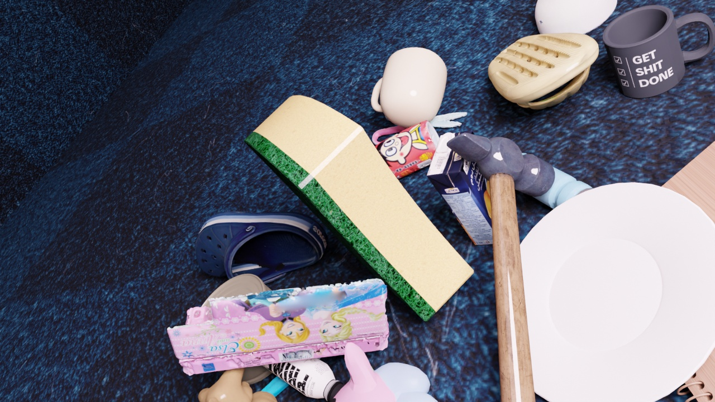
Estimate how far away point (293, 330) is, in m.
0.52
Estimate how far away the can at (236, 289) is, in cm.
68.4
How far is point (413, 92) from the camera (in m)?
0.75
